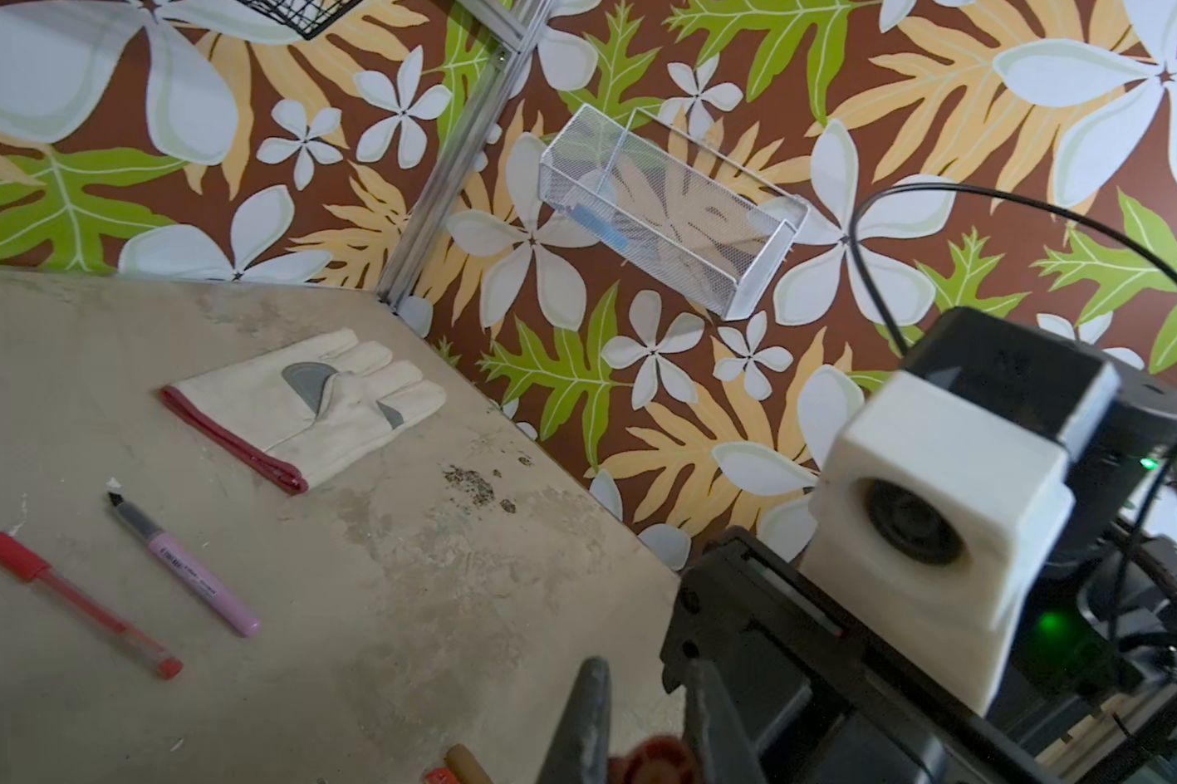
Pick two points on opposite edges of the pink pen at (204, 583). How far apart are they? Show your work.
Real size ≈ 12.1 cm
Opposite edges: (109, 496), (256, 631)
Size in pixels = √((256 − 109)² + (631 − 496)²) = 200 px
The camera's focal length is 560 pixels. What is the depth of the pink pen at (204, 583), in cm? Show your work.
Depth = focal length × real size / size in pixels = 560 × 12.1 / 200 = 33.9 cm
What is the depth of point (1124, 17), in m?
0.546
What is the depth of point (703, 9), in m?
0.681
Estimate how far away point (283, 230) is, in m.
0.656
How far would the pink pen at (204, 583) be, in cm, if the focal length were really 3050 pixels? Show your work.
Depth = focal length × real size / size in pixels = 3050 × 12.1 / 200 = 184.5 cm
